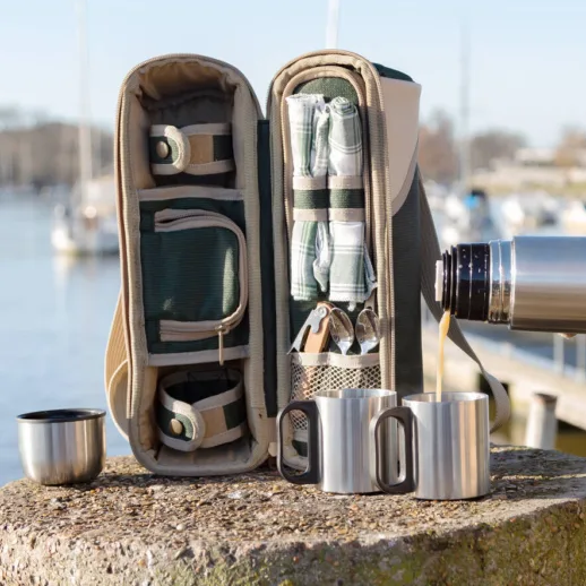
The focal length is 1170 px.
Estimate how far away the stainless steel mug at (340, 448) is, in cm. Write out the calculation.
Edge pixels: (277, 441), (404, 441)
Real size ≈ 32.2 cm
Apparent size = 404 - 277 = 127 px
Distance from the camera = focal length * real size / apparent size = 1170 * 32.2 / 127 = 296.6 cm
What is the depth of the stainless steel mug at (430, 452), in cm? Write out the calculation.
Edge pixels: (371, 444), (489, 444)
Real size ≈ 28.6 cm
Apparent size = 489 - 371 = 118 px
Distance from the camera = focal length * real size / apparent size = 1170 * 28.6 / 118 = 283.6 cm
